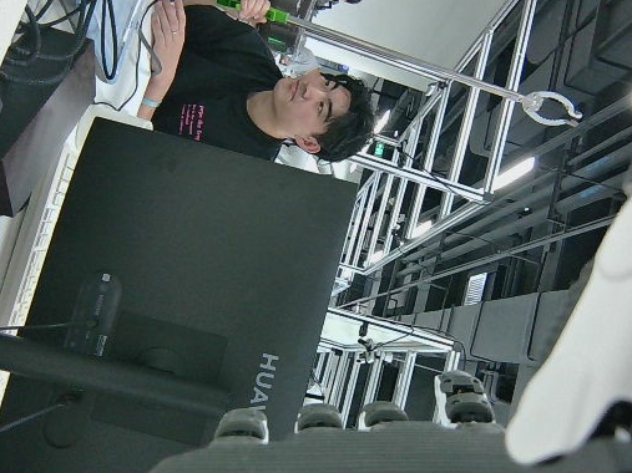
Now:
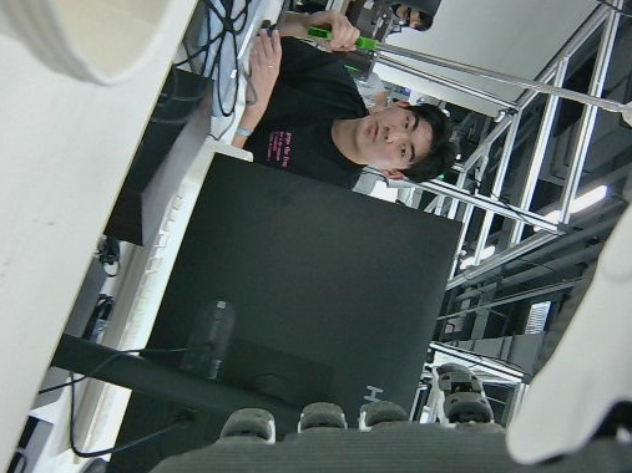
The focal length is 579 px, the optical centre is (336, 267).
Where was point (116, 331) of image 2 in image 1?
[4, 313]
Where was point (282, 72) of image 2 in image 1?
[191, 42]
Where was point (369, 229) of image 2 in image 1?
[262, 194]
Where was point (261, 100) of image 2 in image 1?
[167, 69]
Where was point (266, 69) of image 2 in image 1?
[170, 36]
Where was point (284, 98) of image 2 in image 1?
[197, 68]
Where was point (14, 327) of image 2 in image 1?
out of view
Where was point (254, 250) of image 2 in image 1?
[141, 219]
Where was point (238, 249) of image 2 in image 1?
[123, 219]
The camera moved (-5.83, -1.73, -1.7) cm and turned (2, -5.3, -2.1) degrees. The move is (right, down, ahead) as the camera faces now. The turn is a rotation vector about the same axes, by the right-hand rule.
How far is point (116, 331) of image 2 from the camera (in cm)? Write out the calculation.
Match in image 1: (4, 313)
Lens distortion: small
With the camera's turn undone = (4, 313) rotated by (-2, 5.3, 2.1) degrees = (69, 320)
Disparity in x = 69 − 116 = -47 px
Pixels from centre = 69 − 336 = -267 px
Depth = (focal length × move right − pixels from centre × move ahead) / disparity = (579 × (-5.83) − (-267) × (-1.7)) / (-47) = (-3375.57 − 453.9) / (-47) = -3829.47 / (-47) = 81.5 cm
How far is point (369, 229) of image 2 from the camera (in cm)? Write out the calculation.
Match in image 1: (262, 194)
Lens distortion: small
With the camera's turn undone = (262, 194) rotated by (-2, 5.3, 2.1) degrees = (318, 213)
Disparity in x = 318 − 369 = -51 px
Pixels from centre = 318 − 336 = -18 px
Depth = (focal length × move right − pixels from centre × move ahead) / disparity = (579 × (-5.83) − (-18) × (-1.7)) / (-51) = (-3375.57 − 30.6) / (-51) = -3406.17 / (-51) = 66.8 cm
